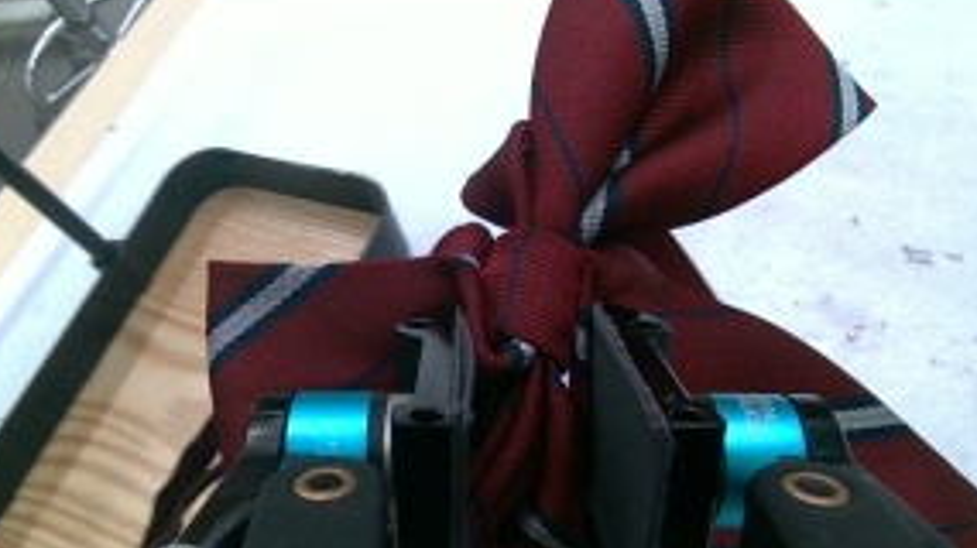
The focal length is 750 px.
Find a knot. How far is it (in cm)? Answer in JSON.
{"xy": [539, 268], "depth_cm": 9.8}
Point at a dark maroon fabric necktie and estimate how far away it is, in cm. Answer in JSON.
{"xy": [694, 97], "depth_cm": 10.1}
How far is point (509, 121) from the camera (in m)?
0.292
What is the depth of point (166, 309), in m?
0.279
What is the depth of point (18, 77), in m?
1.537
